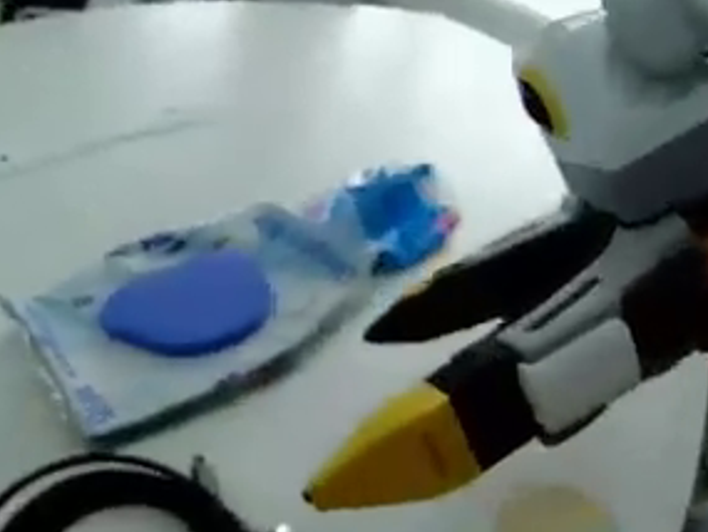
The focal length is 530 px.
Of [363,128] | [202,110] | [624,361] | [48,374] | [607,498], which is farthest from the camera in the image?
[363,128]

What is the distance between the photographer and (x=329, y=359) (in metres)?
0.304

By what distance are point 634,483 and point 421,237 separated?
0.807ft

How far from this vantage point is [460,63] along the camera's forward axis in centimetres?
121.9

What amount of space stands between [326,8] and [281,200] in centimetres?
117.8

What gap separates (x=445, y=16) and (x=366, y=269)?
96.19 inches

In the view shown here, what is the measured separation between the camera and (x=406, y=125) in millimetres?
680

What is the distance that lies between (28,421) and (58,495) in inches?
2.03

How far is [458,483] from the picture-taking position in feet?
0.419

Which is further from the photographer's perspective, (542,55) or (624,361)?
(542,55)

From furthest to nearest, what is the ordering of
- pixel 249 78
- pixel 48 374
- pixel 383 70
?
1. pixel 383 70
2. pixel 249 78
3. pixel 48 374

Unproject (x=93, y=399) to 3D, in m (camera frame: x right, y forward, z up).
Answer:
(-0.121, 0.219, -0.061)

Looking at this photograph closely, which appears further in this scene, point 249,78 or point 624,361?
point 249,78

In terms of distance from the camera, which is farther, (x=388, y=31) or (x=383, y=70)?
(x=388, y=31)

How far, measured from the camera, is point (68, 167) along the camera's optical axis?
397 millimetres

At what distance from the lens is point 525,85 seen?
0.526 ft

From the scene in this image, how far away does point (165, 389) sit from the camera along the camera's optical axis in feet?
0.784

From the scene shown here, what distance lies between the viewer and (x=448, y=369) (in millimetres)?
137

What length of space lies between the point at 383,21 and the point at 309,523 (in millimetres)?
1504

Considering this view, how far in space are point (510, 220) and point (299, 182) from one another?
8.89 inches

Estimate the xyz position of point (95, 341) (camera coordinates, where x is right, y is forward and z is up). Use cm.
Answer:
(-13.4, 25.0, -3.8)

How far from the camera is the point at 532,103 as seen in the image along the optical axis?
0.161 meters

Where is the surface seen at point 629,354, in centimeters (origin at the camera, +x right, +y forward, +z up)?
(7.0, 11.8, -1.8)
